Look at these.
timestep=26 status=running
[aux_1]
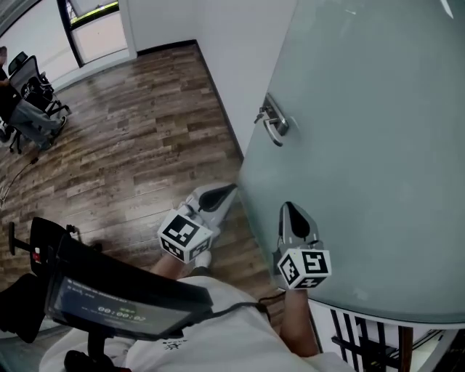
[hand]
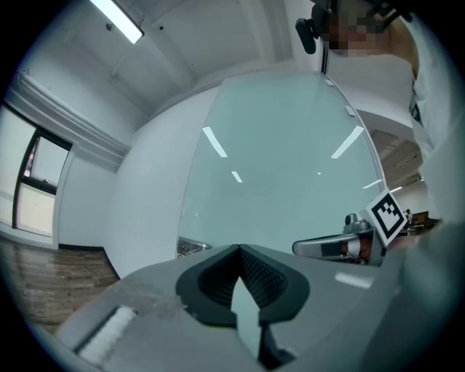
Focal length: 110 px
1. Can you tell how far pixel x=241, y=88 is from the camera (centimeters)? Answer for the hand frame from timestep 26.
~61.1 cm
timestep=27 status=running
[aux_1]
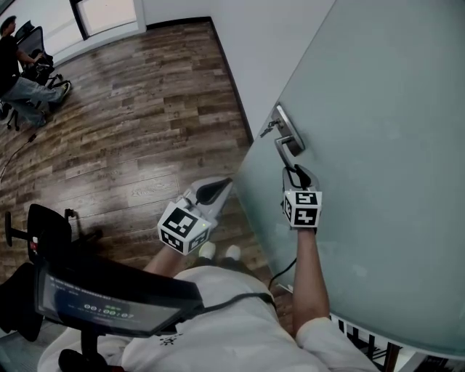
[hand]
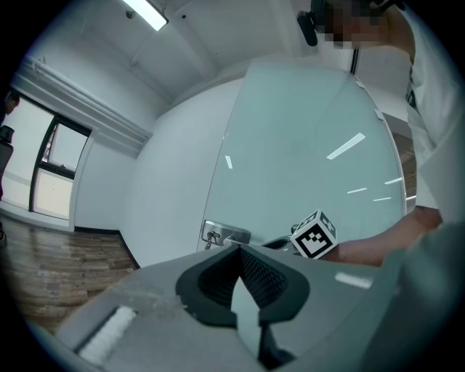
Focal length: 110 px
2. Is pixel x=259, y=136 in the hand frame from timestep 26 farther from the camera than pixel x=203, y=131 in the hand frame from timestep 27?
Nope
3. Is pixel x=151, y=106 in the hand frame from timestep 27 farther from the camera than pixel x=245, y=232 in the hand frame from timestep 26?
Yep
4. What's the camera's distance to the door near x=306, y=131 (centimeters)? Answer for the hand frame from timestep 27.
~36.3 cm
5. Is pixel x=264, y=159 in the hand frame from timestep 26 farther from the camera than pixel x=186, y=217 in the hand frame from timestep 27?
Nope
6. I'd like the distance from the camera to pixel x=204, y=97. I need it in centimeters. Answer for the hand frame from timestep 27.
~88.1 cm
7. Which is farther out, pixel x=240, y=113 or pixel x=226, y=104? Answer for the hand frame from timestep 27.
Pixel x=226, y=104
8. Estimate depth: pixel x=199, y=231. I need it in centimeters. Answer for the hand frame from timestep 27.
~50.1 cm
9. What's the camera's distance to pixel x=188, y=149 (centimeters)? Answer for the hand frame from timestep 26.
~61.9 cm
